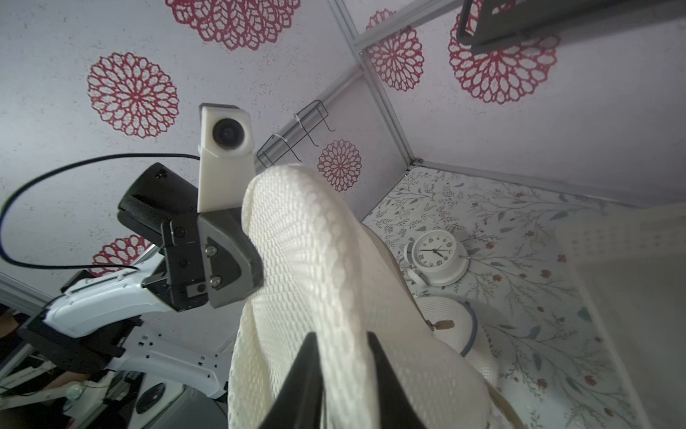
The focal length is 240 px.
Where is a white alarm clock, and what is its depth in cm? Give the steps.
Pixel: (434, 252)
Opposite edges: (410, 262), (467, 253)
Size in the image = √((467 − 410)² + (262 − 253)²) = 58 px
Physical size ≈ 12.1 cm
Depth = focal length × physical size / size in the image = 240 × 12.1 / 58 = 50.1 cm
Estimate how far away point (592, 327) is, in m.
0.348
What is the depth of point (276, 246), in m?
0.128
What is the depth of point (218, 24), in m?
0.592
